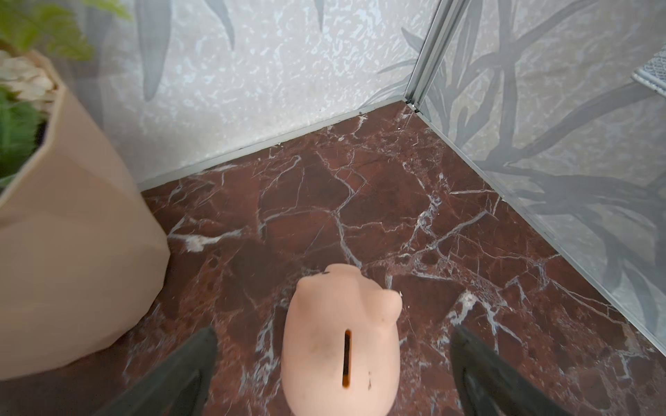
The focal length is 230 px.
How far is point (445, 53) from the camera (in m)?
0.453
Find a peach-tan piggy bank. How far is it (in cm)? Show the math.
Pixel: (341, 345)
Edge pixels: (283, 338), (398, 342)
Apparent size = √((398 - 283)² + (342 - 338)²) = 115 px
Real size ≈ 8.8 cm
Distance from the camera = focal length × real size / apparent size = 230 × 8.8 / 115 = 17.6 cm
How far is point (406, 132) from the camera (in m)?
0.435
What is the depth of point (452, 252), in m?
0.324
